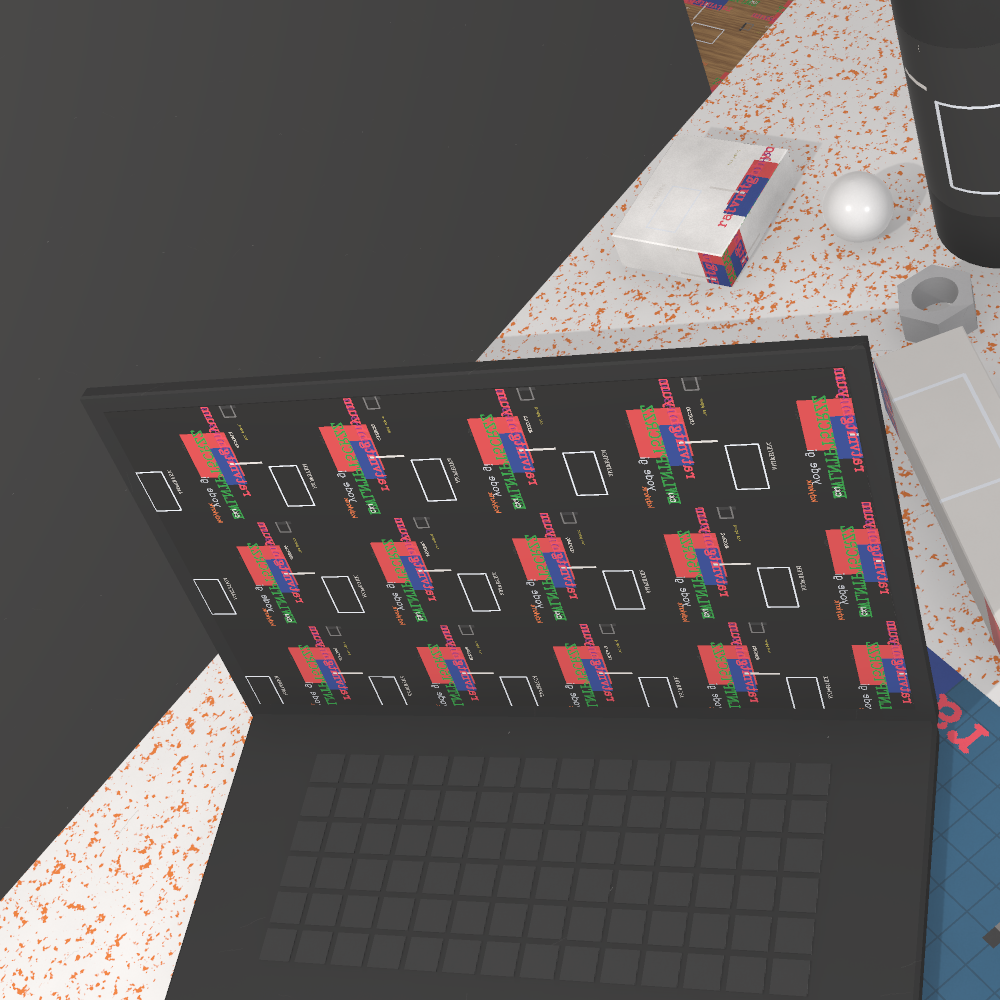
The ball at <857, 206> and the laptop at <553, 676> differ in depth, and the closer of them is the laptop.
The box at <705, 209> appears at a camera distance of one thousand sixty-one millimetres.
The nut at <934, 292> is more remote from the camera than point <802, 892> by one hundred ninety-one millimetres.
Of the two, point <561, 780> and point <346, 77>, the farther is point <346, 77>.
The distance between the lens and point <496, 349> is one thousand eighty-six millimetres.
